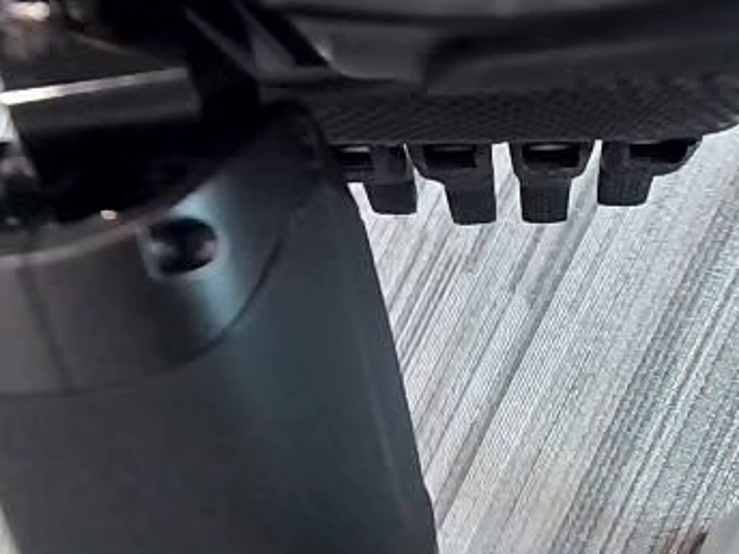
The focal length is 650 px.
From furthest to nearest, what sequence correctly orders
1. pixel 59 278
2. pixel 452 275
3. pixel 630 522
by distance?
1. pixel 452 275
2. pixel 630 522
3. pixel 59 278

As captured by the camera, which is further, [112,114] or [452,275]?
[452,275]

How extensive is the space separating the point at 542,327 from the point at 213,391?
577mm

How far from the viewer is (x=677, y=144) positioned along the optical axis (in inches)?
3.71

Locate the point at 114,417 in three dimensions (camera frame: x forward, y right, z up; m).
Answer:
(0.047, -0.017, -0.010)

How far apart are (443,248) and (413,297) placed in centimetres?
6.0

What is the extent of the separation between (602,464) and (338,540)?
1.803 feet

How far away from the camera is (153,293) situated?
1.82 inches

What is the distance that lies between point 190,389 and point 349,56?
2.7 centimetres

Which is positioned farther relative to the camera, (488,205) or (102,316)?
(488,205)

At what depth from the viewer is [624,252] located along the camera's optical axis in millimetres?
576

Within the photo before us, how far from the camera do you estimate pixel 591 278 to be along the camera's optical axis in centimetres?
58.6

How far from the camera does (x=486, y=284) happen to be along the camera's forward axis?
2.079 feet

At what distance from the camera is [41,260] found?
45 mm

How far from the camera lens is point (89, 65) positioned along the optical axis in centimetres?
4.8

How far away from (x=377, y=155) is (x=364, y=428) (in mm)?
36

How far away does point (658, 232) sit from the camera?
56.6cm

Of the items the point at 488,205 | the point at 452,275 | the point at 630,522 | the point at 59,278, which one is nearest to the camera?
the point at 59,278

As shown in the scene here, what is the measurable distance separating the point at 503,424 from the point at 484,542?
0.356 feet

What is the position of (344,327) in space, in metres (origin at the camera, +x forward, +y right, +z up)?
(0.058, -0.002, -0.005)

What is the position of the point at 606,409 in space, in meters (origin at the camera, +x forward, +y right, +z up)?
(0.552, 0.213, -0.119)

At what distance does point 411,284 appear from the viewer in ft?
2.210

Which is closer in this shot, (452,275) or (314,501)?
(314,501)
